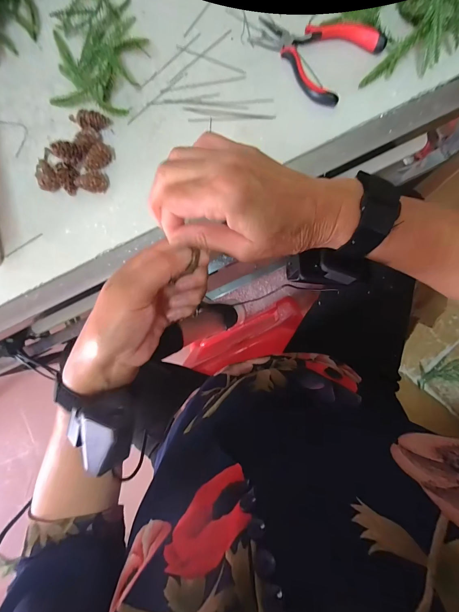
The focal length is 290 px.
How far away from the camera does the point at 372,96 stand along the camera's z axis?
316mm

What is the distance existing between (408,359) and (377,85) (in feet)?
3.058

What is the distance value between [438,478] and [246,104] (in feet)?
1.270

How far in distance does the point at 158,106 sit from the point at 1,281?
0.291m

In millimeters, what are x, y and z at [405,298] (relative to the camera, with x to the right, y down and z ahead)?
(275, -12, 452)

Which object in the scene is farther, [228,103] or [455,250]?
[228,103]

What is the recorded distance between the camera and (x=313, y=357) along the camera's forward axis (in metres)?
0.421

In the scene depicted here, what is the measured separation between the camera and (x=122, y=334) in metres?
0.211

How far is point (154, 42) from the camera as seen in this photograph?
0.346 m

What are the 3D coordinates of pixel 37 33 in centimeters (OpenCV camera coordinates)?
(-23.7, -33.7, 35.8)

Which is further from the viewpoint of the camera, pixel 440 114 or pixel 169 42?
pixel 169 42

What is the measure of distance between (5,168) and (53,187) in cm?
8.0

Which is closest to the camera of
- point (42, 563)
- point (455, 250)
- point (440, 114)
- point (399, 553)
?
point (399, 553)

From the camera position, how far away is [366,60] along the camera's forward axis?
312 millimetres

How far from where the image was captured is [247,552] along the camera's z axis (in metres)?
0.168

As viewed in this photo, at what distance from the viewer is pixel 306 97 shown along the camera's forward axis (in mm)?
320

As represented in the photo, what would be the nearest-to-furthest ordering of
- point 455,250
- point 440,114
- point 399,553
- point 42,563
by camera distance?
1. point 399,553
2. point 455,250
3. point 42,563
4. point 440,114

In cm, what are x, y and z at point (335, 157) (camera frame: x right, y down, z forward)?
(11.6, -16.2, 31.6)

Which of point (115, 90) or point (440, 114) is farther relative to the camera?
point (115, 90)

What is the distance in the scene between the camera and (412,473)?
7.13 inches

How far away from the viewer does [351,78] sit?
0.316m

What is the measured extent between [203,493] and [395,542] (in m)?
0.130

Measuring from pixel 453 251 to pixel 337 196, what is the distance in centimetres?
8.6
